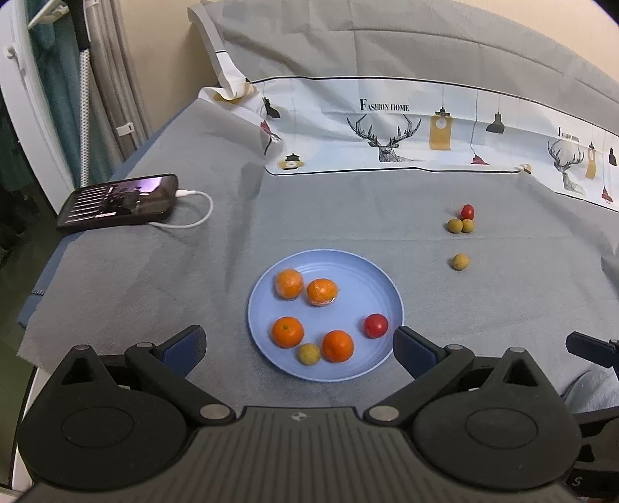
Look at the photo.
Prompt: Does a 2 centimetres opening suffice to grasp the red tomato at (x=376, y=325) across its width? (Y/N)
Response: N

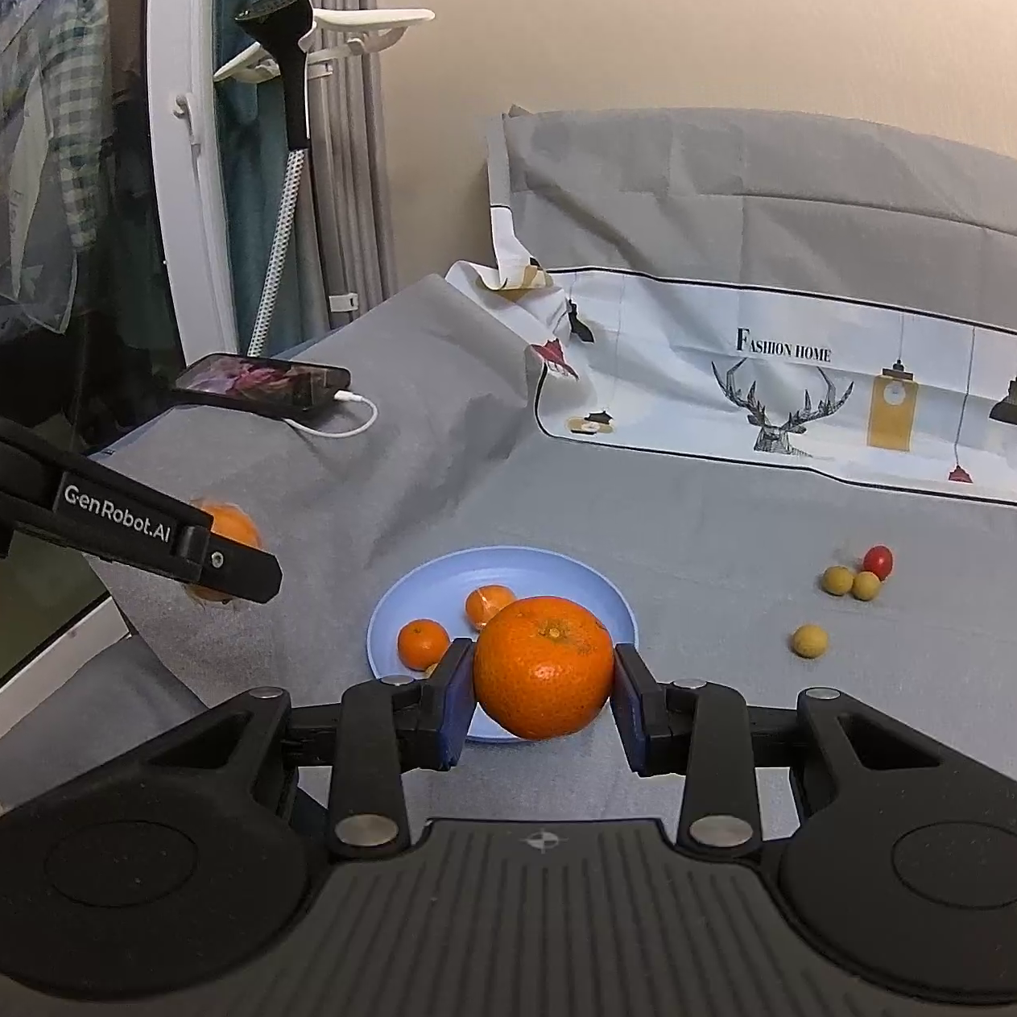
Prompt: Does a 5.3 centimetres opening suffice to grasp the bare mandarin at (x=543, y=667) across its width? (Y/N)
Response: Y

